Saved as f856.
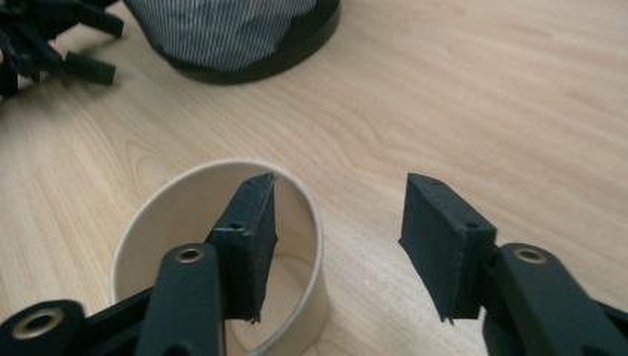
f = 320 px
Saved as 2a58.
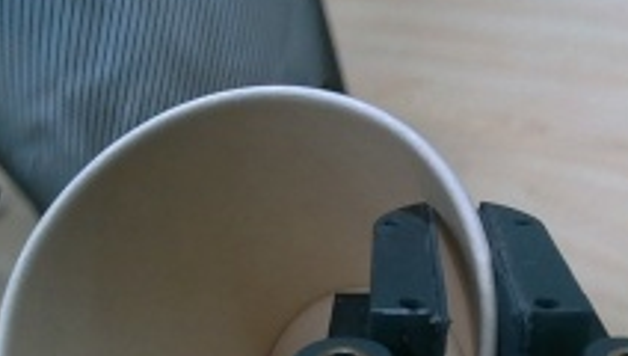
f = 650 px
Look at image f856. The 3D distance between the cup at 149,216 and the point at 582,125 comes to 25 cm.
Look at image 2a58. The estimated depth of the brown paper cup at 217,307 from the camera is 17 cm.
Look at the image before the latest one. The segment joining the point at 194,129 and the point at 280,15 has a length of 12 cm.
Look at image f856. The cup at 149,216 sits 13 cm from the camera.
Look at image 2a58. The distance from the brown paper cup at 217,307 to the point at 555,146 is 24 cm.
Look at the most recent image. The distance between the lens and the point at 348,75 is 49 cm.
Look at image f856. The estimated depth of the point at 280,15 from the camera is 27 cm.
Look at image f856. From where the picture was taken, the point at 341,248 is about 19 cm away.
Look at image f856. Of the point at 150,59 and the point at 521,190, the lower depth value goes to the point at 521,190.
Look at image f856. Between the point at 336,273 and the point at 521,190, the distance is 12 cm.
